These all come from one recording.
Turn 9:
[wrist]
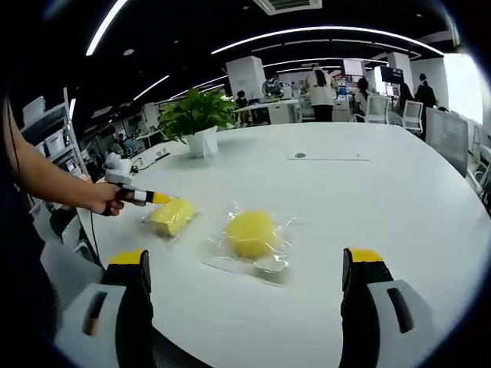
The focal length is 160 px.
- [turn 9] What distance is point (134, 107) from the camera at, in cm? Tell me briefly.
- 475.5 centimeters.
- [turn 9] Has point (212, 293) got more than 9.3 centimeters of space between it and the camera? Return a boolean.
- True
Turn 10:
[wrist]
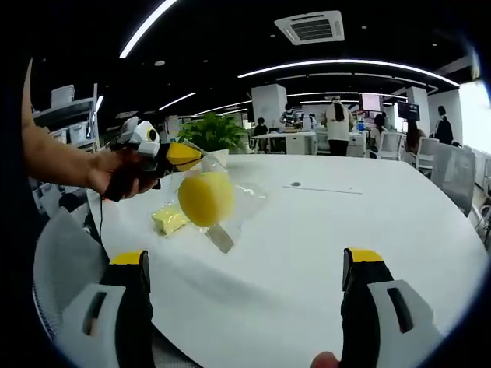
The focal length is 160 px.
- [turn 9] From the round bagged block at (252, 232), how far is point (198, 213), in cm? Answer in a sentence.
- My estimate is 19.1 centimeters.
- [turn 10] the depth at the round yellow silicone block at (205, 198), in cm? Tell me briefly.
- About 19.4 centimeters.
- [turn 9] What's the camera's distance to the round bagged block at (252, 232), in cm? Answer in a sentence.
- The depth is 24.6 centimeters.
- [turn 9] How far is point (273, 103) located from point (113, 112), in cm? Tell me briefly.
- Close to 573.1 centimeters.
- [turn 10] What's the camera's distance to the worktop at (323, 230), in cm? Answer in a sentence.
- The camera is 32.9 centimeters from the worktop at (323, 230).
